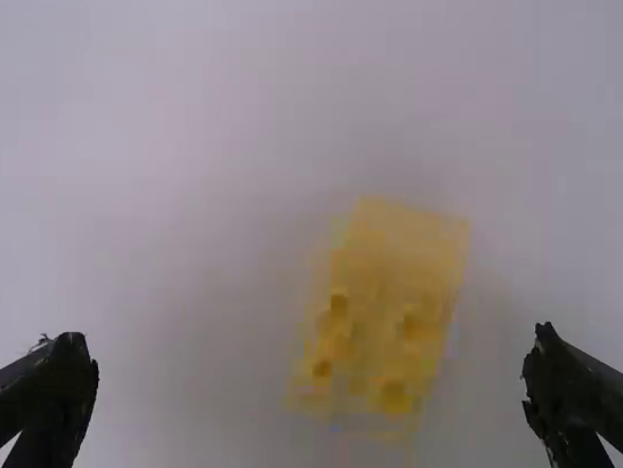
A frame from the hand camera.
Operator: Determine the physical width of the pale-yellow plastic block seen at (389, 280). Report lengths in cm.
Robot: Roughly 3.9 centimetres
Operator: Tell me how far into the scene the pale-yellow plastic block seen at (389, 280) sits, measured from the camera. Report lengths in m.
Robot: Roughly 0.129 metres
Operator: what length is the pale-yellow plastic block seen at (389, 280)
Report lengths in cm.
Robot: Roughly 6.7 centimetres
